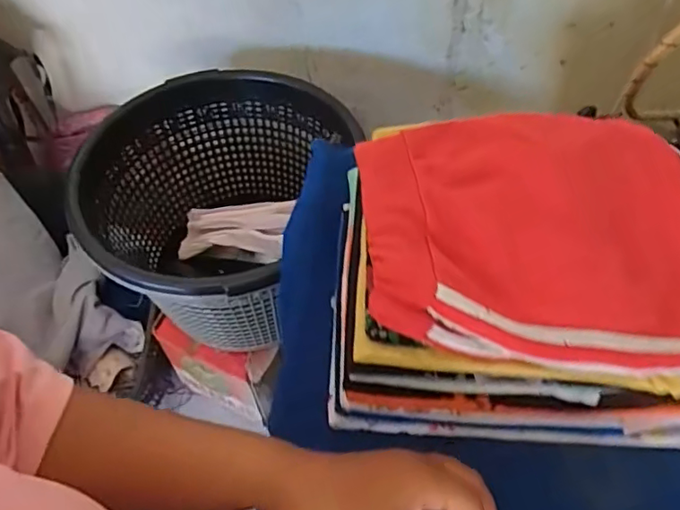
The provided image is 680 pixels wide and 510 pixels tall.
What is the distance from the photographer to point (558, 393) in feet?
1.387

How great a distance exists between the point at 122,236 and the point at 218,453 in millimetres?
856

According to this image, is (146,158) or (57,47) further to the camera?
(57,47)

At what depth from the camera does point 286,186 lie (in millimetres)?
1220

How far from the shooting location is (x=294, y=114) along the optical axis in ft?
3.638

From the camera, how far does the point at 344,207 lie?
0.581 metres

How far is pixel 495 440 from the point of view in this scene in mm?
487

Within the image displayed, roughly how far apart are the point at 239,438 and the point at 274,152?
2.933 ft

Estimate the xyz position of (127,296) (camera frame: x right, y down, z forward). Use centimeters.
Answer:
(-46.2, 8.8, 124.8)

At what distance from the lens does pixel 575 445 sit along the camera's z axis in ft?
1.573

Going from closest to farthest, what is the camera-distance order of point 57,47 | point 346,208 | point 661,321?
point 661,321, point 346,208, point 57,47

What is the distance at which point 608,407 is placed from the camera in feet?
1.437

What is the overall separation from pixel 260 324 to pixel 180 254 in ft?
0.892

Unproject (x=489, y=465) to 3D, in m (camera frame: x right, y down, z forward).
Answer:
(0.129, 0.180, 0.494)

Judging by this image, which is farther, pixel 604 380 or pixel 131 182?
pixel 131 182

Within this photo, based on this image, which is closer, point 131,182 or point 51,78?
point 131,182

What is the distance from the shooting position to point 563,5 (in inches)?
42.38

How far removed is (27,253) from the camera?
54.17 inches

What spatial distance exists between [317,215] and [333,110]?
1.668ft

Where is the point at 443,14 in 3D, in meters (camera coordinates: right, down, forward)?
(0.210, -0.486, 1.104)

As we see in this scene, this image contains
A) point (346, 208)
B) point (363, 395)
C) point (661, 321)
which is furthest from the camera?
point (346, 208)

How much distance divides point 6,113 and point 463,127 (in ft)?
3.967

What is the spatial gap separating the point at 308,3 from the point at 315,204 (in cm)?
69.9
